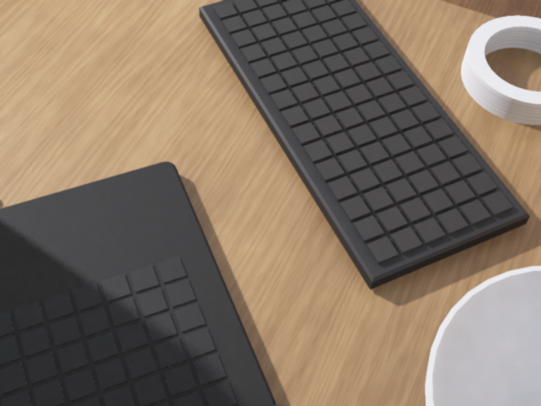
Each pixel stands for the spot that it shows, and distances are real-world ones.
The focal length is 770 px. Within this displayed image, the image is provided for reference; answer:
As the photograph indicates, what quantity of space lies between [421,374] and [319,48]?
284 mm

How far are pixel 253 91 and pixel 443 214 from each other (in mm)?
180

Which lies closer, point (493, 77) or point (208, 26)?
point (493, 77)

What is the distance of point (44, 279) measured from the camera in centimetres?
50.4

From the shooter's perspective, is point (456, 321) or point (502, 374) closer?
point (456, 321)

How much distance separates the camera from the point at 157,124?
0.601 meters

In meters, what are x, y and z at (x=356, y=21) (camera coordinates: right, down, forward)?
(0.073, -0.155, 0.654)

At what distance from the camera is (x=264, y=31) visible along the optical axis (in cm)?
64.3

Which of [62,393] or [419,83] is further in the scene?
[419,83]

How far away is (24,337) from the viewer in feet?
1.568

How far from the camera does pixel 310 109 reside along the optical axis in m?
0.593

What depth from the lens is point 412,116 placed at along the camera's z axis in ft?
1.942

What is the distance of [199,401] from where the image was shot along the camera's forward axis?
458 millimetres

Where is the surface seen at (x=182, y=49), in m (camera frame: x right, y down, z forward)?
(-0.075, -0.131, 0.651)

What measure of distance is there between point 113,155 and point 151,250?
0.100 meters

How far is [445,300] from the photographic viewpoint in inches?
20.39

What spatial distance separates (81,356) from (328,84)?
284mm
